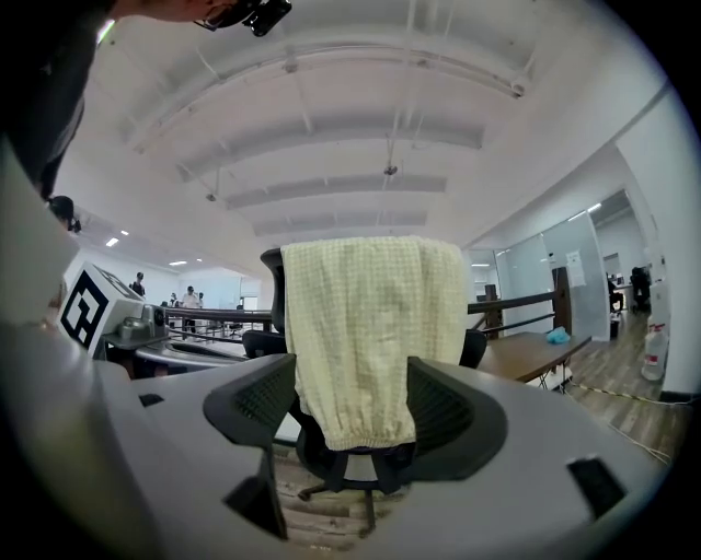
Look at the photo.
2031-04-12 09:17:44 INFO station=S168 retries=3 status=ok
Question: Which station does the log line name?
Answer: S168

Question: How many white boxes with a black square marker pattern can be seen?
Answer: There is one.

Question: Which of these is closer to the viewer: the surface at (x=367, y=182) or the surface at (x=381, y=331)? Reply in plain English.
Answer: Looks like the surface at (x=381, y=331).

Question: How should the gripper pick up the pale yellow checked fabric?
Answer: Pinch a fold gently and lift slowly

Question: Can you tell how far the spot near (x=370, y=328) is from the camera? Round it. Reply in plain English.
Answer: I'd estimate 15 cm.

Question: How far apart are the spot near (x=370, y=328) and the surface at (x=321, y=131) in real space, point to point? Round it. Reply in plain English.
Answer: Roughly 303 cm.

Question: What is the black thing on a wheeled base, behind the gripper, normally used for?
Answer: Sitting on at a desk

